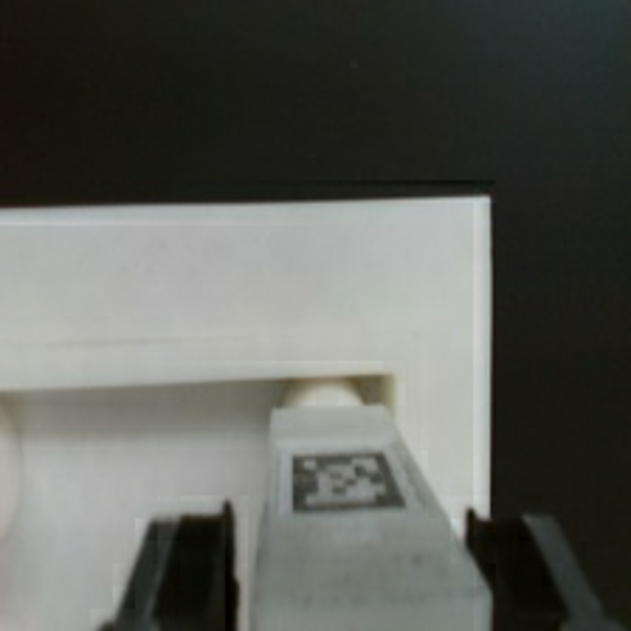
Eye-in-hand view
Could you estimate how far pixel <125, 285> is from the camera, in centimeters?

11.9 centimeters

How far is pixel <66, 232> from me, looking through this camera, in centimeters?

11.7 centimeters

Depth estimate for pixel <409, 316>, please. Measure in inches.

4.9 inches

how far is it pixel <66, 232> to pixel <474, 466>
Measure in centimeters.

11.7 centimeters

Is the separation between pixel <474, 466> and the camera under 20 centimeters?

yes

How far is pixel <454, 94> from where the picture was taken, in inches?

5.9 inches

